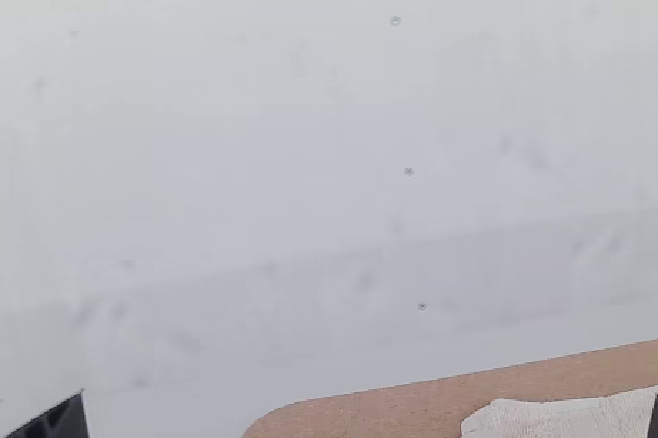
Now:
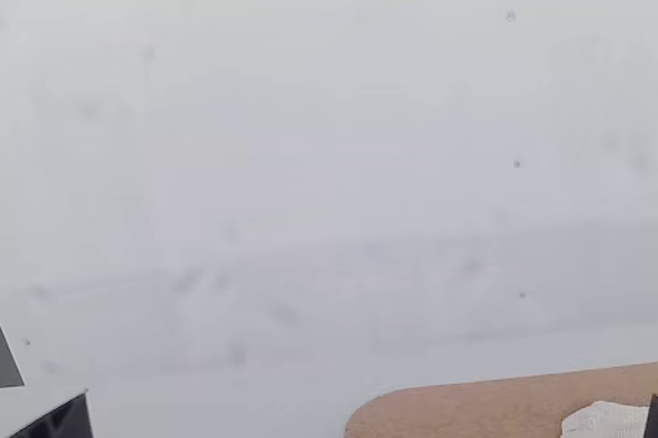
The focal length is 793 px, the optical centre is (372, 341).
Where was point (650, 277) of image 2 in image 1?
[552, 278]
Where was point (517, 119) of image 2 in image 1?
[405, 126]
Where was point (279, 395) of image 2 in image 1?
[172, 417]
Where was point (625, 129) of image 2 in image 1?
[518, 129]
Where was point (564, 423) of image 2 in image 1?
[463, 424]
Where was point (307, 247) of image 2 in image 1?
[201, 271]
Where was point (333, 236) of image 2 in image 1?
[226, 258]
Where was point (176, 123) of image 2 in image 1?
[66, 153]
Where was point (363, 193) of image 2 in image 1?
[253, 212]
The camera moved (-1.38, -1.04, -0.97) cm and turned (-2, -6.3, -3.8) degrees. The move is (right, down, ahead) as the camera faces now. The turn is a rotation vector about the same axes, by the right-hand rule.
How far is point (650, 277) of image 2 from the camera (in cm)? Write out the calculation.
Match in image 1: (552, 278)
Lens distortion: too large to triangulate
Depth ≈ 80.0 cm
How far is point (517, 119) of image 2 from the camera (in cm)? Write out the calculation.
Match in image 1: (405, 126)
Lens distortion: too large to triangulate
Depth ≈ 70.6 cm
